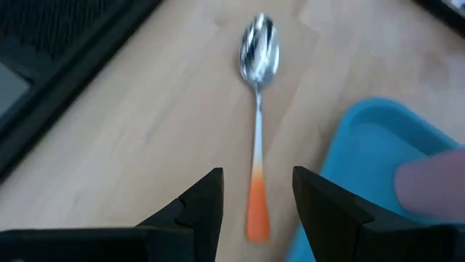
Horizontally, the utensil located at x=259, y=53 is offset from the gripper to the right.
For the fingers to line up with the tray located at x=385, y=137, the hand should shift 14.6 cm to the right.
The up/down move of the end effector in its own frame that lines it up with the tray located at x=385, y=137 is 3.2 cm down.
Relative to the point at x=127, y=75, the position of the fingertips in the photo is lower.
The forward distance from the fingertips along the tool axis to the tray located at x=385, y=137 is 13.1 cm.
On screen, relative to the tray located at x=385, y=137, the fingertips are lower.
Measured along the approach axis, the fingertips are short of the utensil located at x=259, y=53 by 12.9 cm.
